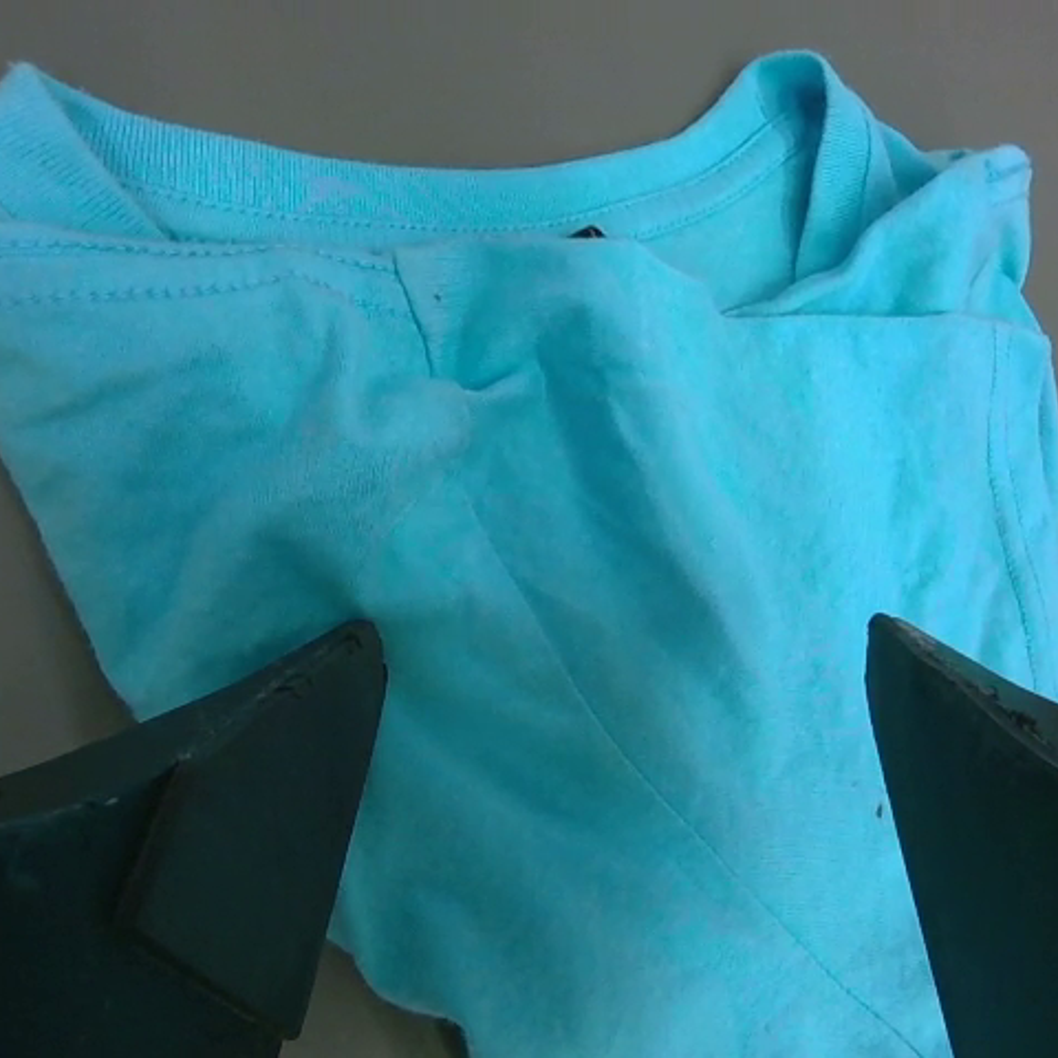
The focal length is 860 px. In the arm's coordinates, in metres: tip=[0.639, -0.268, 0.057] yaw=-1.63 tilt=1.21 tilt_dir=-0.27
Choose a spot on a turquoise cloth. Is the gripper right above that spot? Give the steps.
Turquoise cloth: at (624, 474)
Spot straight below the gripper: (584, 651)
Gap right in the picture ≈ 0.005 m
Gap up in the picture ≈ 0.033 m
Picture right, in the arm's axes = (cos(yaw), sin(yaw)) = (cos(-1.63), sin(-1.63)) = (-0.059, -0.998)
Picture up, in the arm's axes = (-sin(yaw), cos(yaw)) = (0.998, -0.059)
Move = gap right × picture right + gap up × picture up = 0.005 × (-0.059, -0.998) + 0.033 × (0.998, -0.059) = (0.033, -0.007) m
Target = tip + move = (0.639, -0.268) + (0.033, -0.007) = (0.672, -0.275) m
Distance to move = √(0.033² + (-0.007)²) = 0.034 m
Lined up (within 0.02 m)? 0.034 ≥ 0.02, so no
